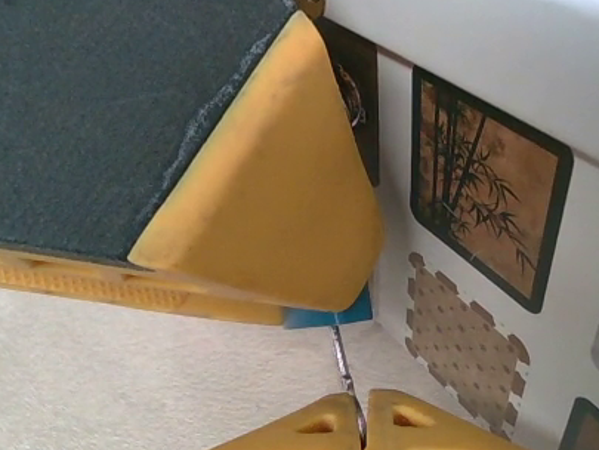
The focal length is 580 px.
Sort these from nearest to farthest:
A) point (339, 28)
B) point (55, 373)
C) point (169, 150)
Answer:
point (169, 150) < point (339, 28) < point (55, 373)

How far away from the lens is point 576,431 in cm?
8.4

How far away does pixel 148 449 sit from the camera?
16.6 centimetres

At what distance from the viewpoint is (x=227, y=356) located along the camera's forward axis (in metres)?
0.180

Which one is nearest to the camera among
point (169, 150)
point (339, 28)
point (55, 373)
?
point (169, 150)

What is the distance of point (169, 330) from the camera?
0.188m

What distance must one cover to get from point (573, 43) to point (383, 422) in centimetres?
5.4

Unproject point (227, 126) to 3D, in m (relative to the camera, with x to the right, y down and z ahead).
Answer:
(-0.008, -0.011, 0.066)

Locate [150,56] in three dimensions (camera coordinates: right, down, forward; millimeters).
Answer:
(-16, -18, 65)

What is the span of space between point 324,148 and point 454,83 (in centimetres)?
1.8

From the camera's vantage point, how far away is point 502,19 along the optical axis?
5.8 cm

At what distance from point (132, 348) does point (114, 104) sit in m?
0.136

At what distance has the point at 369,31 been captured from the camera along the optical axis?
3.20 inches

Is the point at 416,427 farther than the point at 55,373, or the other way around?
the point at 55,373

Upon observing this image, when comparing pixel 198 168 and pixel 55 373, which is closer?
pixel 198 168

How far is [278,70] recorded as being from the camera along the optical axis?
0.067m

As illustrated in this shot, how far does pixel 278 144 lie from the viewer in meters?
0.069

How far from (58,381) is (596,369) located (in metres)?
0.158

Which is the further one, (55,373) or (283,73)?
(55,373)

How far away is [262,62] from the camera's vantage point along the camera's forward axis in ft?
0.222

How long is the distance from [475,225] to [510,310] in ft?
0.047

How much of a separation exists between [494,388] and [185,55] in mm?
77

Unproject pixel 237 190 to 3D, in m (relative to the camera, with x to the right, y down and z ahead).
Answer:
(-0.007, -0.004, 0.066)
